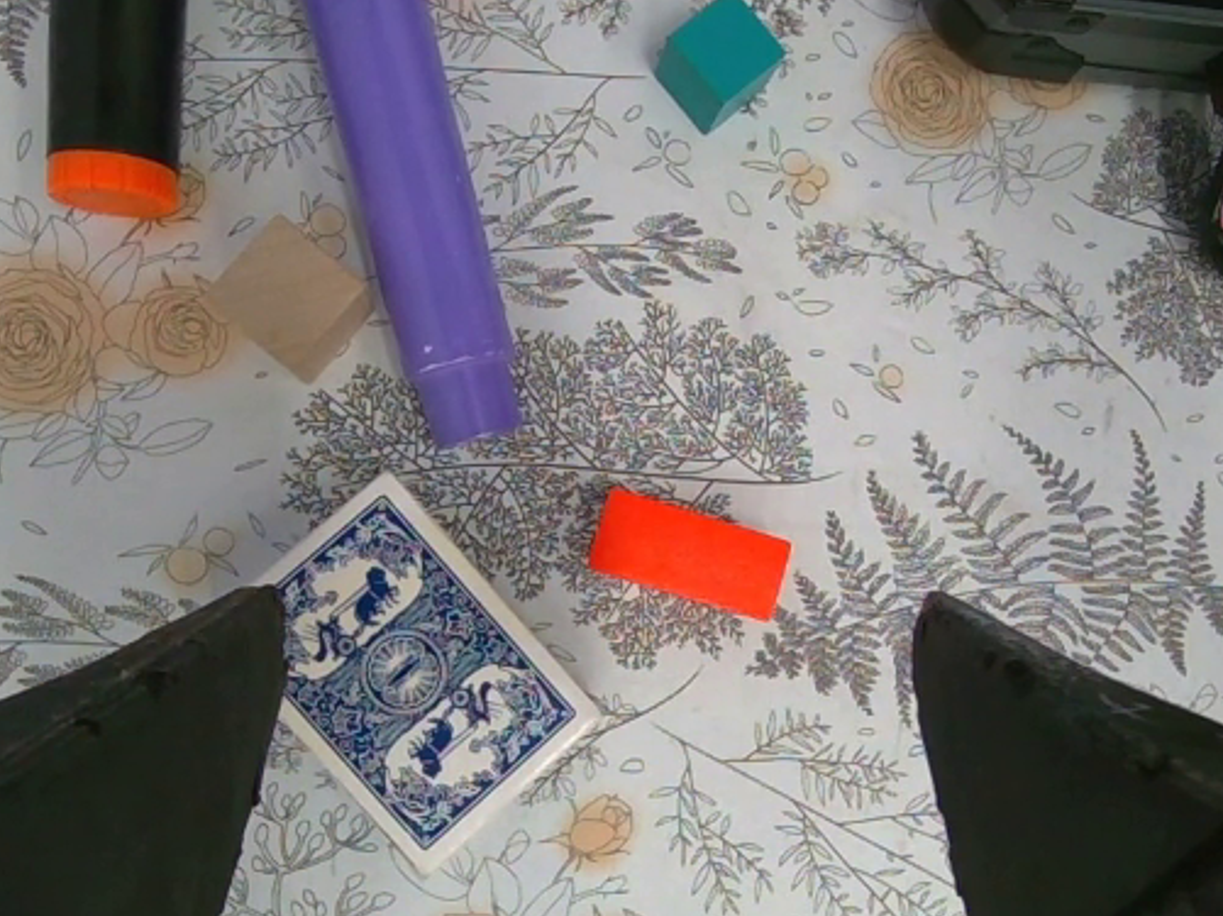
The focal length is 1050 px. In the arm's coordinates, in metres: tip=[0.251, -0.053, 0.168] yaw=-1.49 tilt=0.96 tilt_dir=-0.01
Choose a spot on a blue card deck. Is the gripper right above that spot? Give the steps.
Blue card deck: pixel (406, 672)
Where the gripper would land: (528, 588)
Gap right in the picture ≈ -0.034 m
Gap up in the picture ≈ -0.021 m
Picture right, in the arm's axes = (cos(yaw), sin(yaw)) = (cos(-1.49), sin(-1.49)) = (0.081, -0.997)
Picture up, in the arm's axes = (-sin(yaw), cos(yaw)) = (0.997, 0.081)
Move = gap right * picture right + gap up * picture up = -0.034 * (0.081, -0.997) + (-0.021) * (0.997, 0.081) = (-0.024, 0.032) m
New position = tip + move = (0.251, -0.053) + (-0.024, 0.032) = (0.227, -0.021) m
Distance to move = sqrt((-0.024)^2 + 0.032^2) = 0.040 m
Lined up (within 0.02 m)? 0.040 >= 0.02, so no
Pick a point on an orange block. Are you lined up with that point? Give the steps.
Orange block: pixel (692, 553)
Where the gripper would land: (528, 588)
Gap right in the picture ≈ 0.045 m
Gap up in the picture ≈ 0.010 m
Picture right, in the arm's axes = (cos(yaw), sin(yaw)) = (cos(-1.49), sin(-1.49)) = (0.081, -0.997)
Picture up, in the arm's axes = (-sin(yaw), cos(yaw)) = (0.997, 0.081)
Move = gap right * picture right + gap up * picture up = 0.045 * (0.081, -0.997) + 0.010 * (0.997, 0.081) = (0.014, -0.044) m
New position = tip + move = (0.251, -0.053) + (0.014, -0.044) = (0.265, -0.097) m
Distance to move = sqrt(0.014^2 + (-0.044)^2) = 0.046 m
Lined up (within 0.02 m)? 0.046 >= 0.02, so no
